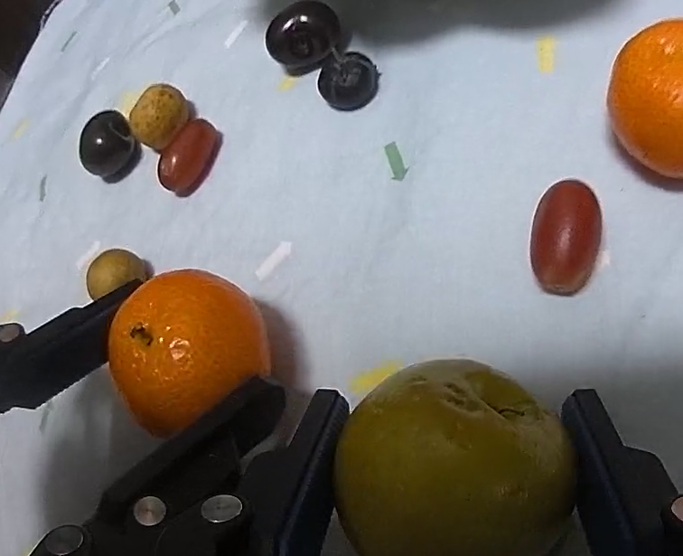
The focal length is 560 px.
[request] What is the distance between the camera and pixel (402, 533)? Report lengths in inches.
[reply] Approximately 3.4 in.
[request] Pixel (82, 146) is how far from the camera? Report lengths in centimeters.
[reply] The depth is 21.9 cm.
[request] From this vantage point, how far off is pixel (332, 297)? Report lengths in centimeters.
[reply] Around 16.4 cm.
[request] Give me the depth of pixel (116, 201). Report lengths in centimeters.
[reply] The camera is 22.4 cm from pixel (116, 201).
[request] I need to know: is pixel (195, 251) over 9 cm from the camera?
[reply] Yep.
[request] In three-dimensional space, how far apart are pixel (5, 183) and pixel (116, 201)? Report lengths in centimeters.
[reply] I get 11.2 cm.
